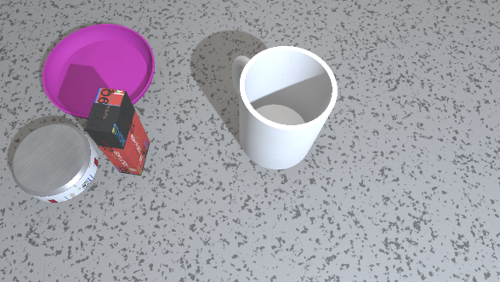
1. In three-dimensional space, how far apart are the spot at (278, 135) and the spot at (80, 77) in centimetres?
28.2 cm.
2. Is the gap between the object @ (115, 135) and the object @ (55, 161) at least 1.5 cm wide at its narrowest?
Yes.
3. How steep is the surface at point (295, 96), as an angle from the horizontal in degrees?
89 degrees.
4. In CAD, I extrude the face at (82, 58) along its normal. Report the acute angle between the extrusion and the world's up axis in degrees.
0 degrees.
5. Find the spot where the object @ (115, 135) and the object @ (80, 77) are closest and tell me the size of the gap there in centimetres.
2.7 cm.
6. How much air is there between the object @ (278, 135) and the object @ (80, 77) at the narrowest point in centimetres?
10.2 cm.
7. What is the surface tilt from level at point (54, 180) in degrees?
0 degrees.
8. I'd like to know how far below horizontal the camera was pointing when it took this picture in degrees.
67 degrees.
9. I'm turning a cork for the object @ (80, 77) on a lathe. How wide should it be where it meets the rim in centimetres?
13.3 cm.
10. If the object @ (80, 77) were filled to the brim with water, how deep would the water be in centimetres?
1.8 cm.
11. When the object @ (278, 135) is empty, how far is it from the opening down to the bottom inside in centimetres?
10.9 cm.
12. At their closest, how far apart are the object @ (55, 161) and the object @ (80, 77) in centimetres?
1.4 cm.
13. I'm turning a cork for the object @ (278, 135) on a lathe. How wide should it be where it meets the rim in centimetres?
8.2 cm.
